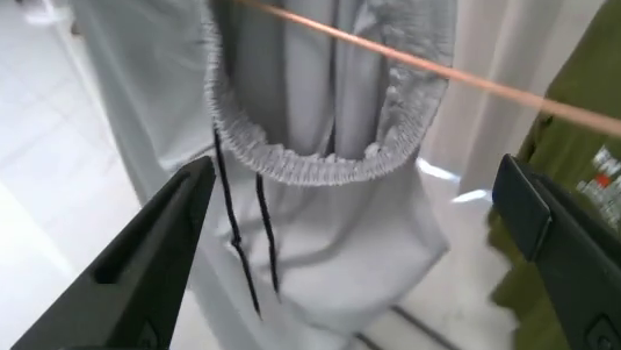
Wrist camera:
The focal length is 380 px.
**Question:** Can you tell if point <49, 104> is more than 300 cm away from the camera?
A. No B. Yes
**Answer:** A. No

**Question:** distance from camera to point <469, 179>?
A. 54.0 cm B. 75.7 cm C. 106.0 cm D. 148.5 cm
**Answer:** D. 148.5 cm

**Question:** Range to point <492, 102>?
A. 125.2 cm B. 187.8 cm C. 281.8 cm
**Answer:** A. 125.2 cm

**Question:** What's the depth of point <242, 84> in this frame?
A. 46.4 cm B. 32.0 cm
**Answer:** B. 32.0 cm

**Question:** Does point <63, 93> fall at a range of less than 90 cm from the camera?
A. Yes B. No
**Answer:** B. No

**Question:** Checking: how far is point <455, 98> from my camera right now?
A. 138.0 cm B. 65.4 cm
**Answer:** A. 138.0 cm

